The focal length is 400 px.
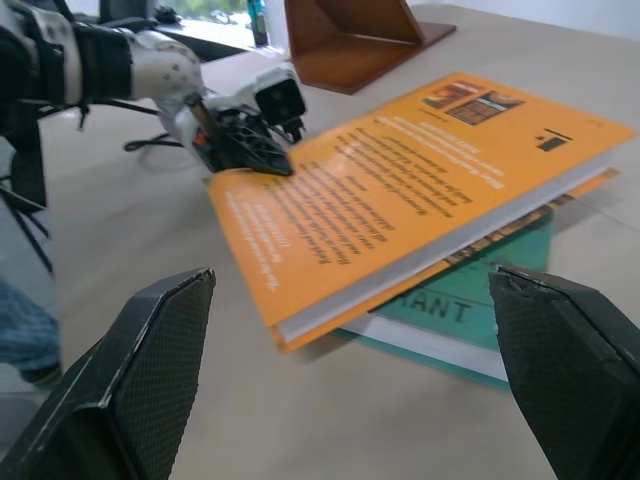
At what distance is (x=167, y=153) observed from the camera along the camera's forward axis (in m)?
0.46

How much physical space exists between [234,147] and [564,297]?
0.940 feet

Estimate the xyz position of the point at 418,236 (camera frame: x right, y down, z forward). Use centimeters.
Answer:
(5.7, -0.2, 21.8)

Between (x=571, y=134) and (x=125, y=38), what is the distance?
0.36 meters

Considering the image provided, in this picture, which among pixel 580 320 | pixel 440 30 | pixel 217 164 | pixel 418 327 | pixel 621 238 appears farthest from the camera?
pixel 440 30

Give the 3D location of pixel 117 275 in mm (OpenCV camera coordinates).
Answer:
(-161, 28, 318)

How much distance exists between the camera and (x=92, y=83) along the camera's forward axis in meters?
0.33

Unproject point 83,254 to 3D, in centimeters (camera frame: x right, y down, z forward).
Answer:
(-20.5, 1.2, 34.4)

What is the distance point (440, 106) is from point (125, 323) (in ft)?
1.01

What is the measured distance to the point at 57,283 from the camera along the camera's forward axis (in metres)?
0.32

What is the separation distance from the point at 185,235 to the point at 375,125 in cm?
18.7

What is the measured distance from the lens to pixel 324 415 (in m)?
0.21

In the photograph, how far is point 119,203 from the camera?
39.7cm

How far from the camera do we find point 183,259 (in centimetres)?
32.2

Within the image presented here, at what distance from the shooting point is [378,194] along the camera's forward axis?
25.4cm

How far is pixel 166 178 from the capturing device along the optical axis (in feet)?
1.38

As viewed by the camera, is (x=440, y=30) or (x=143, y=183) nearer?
(x=143, y=183)

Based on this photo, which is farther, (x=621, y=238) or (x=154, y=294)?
(x=621, y=238)

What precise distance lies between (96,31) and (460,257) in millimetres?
335

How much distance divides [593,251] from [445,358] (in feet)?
0.46

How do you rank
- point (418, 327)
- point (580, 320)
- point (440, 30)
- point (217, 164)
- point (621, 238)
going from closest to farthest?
point (580, 320) < point (418, 327) < point (621, 238) < point (217, 164) < point (440, 30)

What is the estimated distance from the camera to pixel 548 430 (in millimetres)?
73

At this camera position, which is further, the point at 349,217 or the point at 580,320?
the point at 349,217
